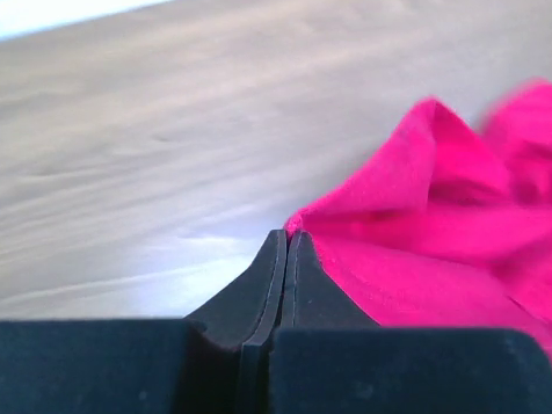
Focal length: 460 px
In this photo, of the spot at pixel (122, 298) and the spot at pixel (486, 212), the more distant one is the spot at pixel (122, 298).
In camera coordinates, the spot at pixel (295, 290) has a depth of 0.10 meters.
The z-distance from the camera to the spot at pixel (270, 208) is 0.41 meters.
